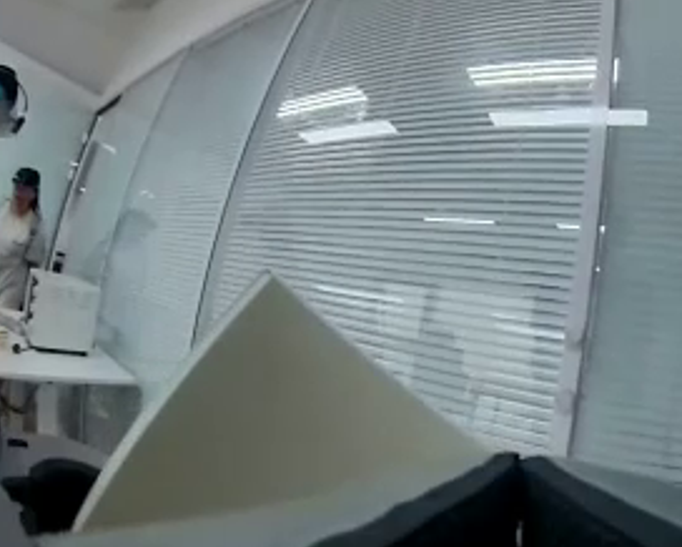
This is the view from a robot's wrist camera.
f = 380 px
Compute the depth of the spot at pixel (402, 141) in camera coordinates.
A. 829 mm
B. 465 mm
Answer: A
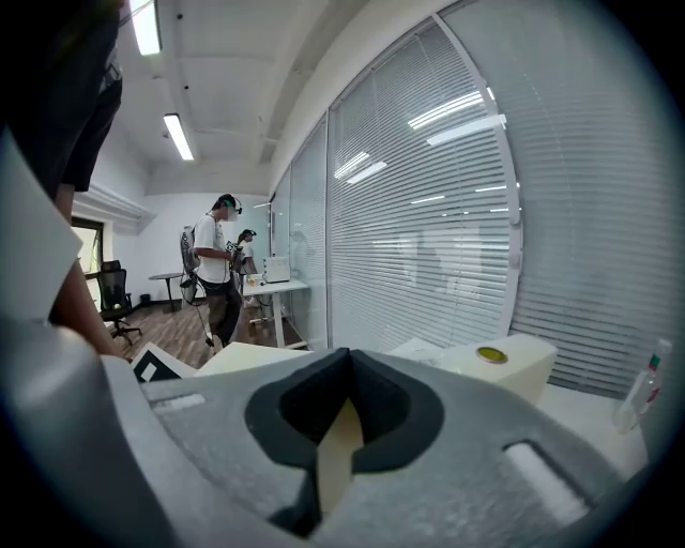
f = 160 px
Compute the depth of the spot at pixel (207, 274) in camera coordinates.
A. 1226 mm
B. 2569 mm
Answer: A
